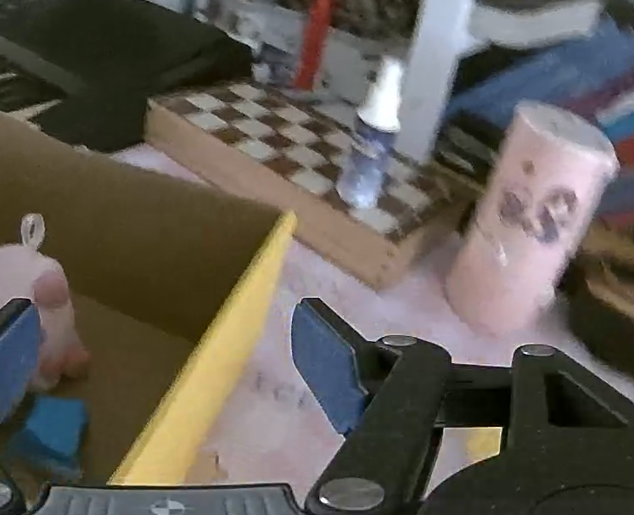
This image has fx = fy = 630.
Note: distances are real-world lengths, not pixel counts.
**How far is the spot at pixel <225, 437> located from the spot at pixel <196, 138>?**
Roughly 29 centimetres.

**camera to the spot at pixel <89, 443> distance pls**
32 centimetres, roughly.

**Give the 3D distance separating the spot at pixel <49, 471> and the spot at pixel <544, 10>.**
Approximately 52 centimetres.

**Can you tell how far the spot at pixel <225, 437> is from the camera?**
That's 35 centimetres.

